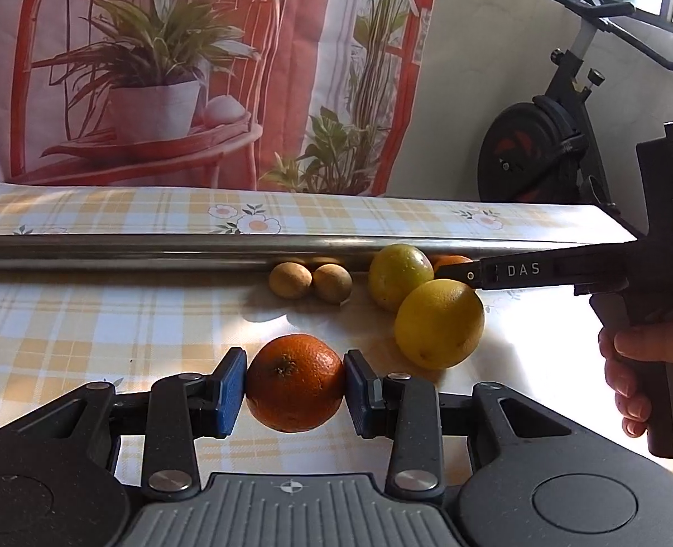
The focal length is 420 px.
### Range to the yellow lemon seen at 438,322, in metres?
0.235 m

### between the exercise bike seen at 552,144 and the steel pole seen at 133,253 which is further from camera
the exercise bike

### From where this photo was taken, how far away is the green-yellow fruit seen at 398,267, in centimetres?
28.2 cm

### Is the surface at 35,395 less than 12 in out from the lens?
yes

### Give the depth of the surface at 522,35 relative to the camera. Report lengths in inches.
50.6 in

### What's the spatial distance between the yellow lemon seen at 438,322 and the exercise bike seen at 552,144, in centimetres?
114.7 cm

